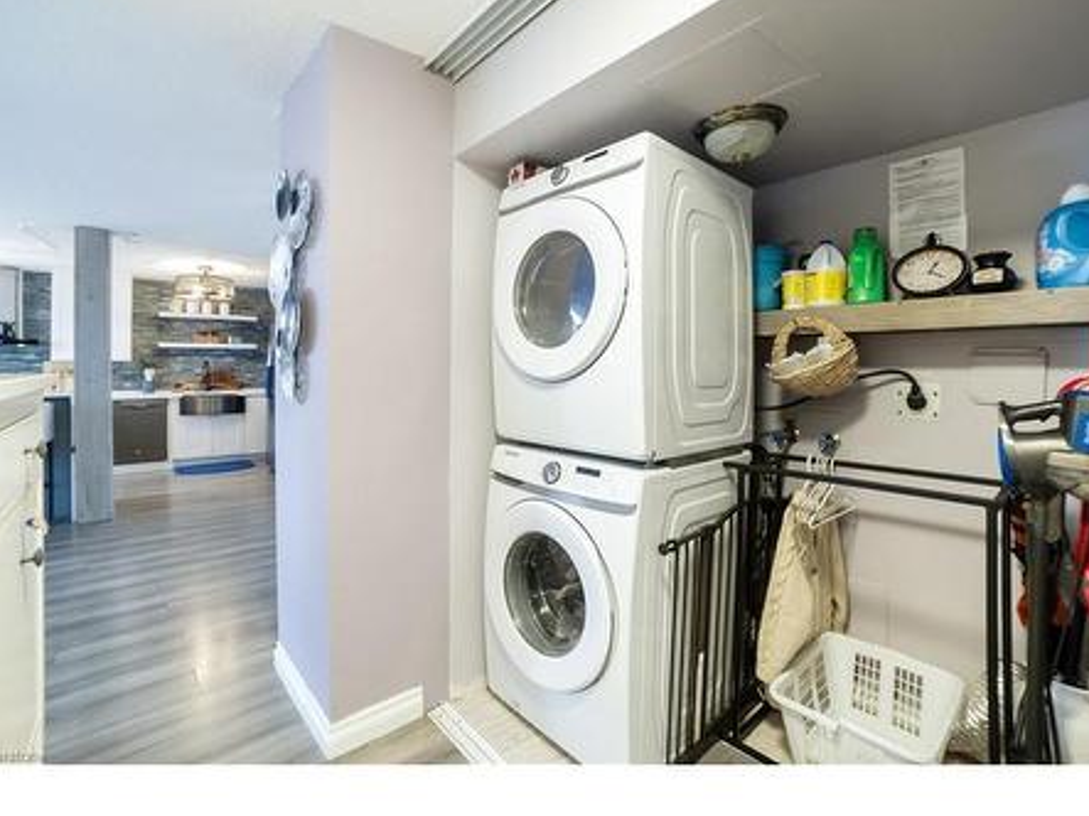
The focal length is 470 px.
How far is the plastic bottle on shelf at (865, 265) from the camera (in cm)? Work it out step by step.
Endpoints: (868, 226), (868, 303)
Real span ~ 22.3 cm
Span in the image = 303 - 226 = 77 px
Depth = focal length * real span / span in the image = 470 * 22.3 / 77 = 136.1 cm
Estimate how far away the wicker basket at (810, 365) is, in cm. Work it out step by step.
Endpoints: (770, 356), (858, 356)
Real span ~ 25.0 cm
Span in the image = 858 - 770 = 88 px
Depth = focal length * real span / span in the image = 470 * 25.0 / 88 = 133.5 cm
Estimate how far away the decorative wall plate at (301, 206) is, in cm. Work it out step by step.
Endpoints: (305, 173), (298, 251)
Real span ~ 24.0 cm
Span in the image = sqrt((305 - 298)**2 + (251 - 173)**2) = 78 px
Depth = focal length * real span / span in the image = 470 * 24.0 / 78 = 144.6 cm
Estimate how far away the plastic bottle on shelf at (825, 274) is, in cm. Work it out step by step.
Endpoints: (825, 241), (825, 306)
Real span ~ 19.6 cm
Span in the image = 306 - 241 = 65 px
Depth = focal length * real span / span in the image = 470 * 19.6 / 65 = 141.7 cm
